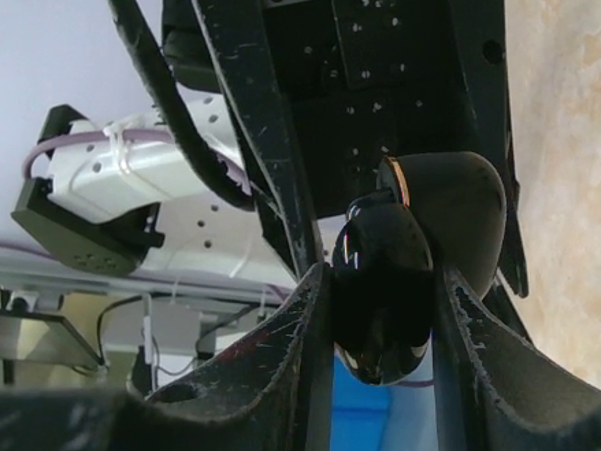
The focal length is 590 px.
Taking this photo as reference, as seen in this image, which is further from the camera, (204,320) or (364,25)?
(204,320)

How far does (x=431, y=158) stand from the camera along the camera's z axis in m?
0.14

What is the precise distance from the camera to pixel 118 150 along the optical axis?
43.1cm

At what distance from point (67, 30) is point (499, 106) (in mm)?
764

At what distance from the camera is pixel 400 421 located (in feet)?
2.83

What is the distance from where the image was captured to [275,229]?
9.28 inches

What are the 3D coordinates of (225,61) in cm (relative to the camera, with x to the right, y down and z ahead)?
(-2.4, -5.4, 20.0)

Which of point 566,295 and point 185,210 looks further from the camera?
point 185,210

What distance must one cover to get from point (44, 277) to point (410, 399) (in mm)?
577

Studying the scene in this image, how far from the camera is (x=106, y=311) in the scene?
3.295 feet

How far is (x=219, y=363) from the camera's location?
8.9 centimetres

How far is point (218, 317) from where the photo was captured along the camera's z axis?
1.01 m

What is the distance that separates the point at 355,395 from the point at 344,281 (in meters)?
0.84

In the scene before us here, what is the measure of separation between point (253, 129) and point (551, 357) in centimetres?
36.7

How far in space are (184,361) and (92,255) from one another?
1.892 feet

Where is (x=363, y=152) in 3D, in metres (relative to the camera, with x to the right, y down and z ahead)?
(0.025, -0.028, 0.230)

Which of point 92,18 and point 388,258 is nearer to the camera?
point 388,258

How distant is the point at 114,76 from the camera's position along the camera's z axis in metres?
0.85

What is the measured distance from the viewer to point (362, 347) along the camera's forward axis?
0.429 ft

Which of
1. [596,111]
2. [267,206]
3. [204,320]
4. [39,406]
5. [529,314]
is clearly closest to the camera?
[39,406]

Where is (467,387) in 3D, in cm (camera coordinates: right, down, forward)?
(2.2, 2.2, 7.8)

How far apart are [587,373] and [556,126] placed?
213mm

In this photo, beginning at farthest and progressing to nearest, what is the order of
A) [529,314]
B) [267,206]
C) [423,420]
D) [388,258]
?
[423,420], [529,314], [267,206], [388,258]
